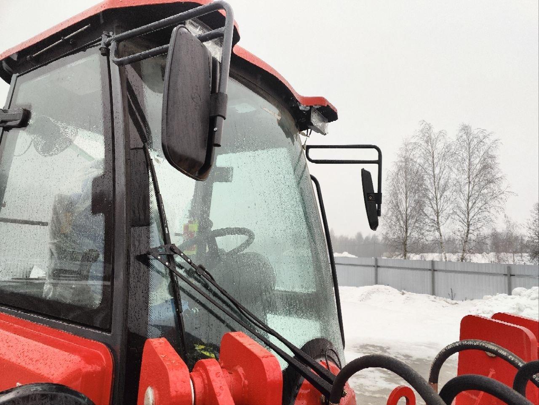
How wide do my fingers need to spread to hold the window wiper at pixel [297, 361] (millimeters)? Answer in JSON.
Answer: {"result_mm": 46}
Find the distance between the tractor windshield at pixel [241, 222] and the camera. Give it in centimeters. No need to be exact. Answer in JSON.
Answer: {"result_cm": 188}
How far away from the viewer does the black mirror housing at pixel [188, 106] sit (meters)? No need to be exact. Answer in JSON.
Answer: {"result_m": 1.40}
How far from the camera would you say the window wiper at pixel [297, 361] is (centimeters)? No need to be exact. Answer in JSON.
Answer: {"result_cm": 168}
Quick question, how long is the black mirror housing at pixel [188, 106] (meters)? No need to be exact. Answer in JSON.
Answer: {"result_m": 0.35}
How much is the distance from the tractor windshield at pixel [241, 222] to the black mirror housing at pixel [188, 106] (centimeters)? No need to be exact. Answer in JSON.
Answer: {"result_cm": 57}
